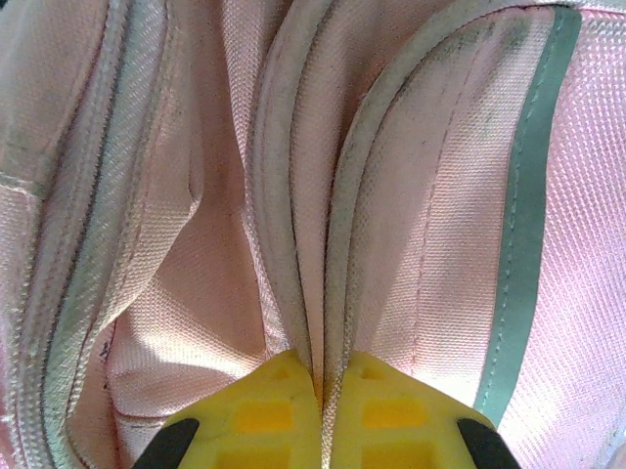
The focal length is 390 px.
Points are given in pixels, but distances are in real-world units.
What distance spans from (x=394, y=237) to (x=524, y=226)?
34mm

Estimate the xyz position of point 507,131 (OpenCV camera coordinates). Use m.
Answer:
(0.047, -0.025, 0.093)

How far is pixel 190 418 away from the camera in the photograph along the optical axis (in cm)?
6.4

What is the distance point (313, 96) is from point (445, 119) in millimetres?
33

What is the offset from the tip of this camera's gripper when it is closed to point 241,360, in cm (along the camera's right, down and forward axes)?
(-2.0, -0.2, 0.6)

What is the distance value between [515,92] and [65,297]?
0.11 metres

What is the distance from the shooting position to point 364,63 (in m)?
0.09

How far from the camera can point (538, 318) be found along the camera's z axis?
104mm

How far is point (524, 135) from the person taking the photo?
0.09 metres

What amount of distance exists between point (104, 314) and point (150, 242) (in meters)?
0.02

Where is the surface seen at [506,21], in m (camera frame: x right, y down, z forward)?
(0.043, -0.048, 0.085)

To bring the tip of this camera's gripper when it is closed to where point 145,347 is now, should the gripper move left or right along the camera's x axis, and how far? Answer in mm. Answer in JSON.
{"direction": "left", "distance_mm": 42}

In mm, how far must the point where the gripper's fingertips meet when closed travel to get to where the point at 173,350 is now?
36

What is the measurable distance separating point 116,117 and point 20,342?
0.151ft

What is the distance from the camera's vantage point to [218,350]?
9.7 cm

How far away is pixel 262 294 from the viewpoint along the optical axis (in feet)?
0.30

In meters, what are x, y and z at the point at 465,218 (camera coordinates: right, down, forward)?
(0.039, -0.005, 0.098)

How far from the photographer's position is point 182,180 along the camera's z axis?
8.3 cm

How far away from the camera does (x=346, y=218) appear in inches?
3.46

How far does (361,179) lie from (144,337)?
0.210 feet

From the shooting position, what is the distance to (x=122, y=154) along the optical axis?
73 mm
